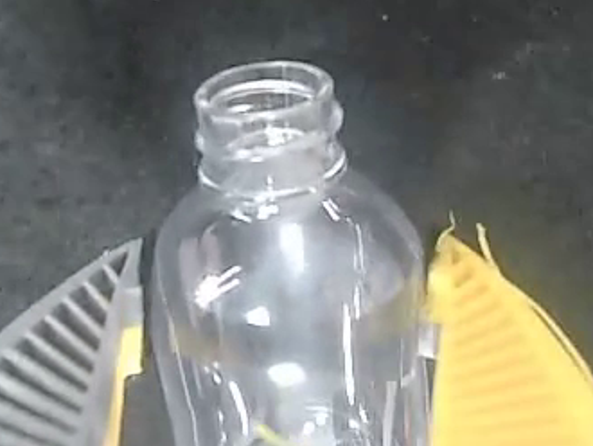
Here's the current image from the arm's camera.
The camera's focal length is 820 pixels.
[request] Depth estimate for pixel (266, 259), please.
[a] 0.113 metres
[b] 0.175 metres
[c] 0.073 metres
[d] 0.272 metres
[reply] a
[request] please estimate depth for pixel (408, 9)
[a] 0.132 metres
[b] 0.076 metres
[reply] a
[request] Find the depth of pixel (417, 121).
[a] 0.068 metres
[b] 0.143 metres
[c] 0.032 metres
[reply] b
[request] Range to the uncapped bottle at pixel (284, 355)?
[a] 0.066 metres
[b] 0.114 metres
[reply] b
[request] Who's farther from the camera here, pixel (574, 443) or pixel (502, 153)?
[a] pixel (574, 443)
[b] pixel (502, 153)
[reply] b
[request] Report the depth value at pixel (446, 6).
[a] 0.197 metres
[b] 0.060 metres
[c] 0.133 metres
[d] 0.089 metres
[reply] c
[request] what is distance between pixel (577, 87) and the uncapped bottle at pixel (284, 355)
[a] 0.051 metres
[b] 0.025 metres
[c] 0.036 metres
[d] 0.072 metres
[reply] d
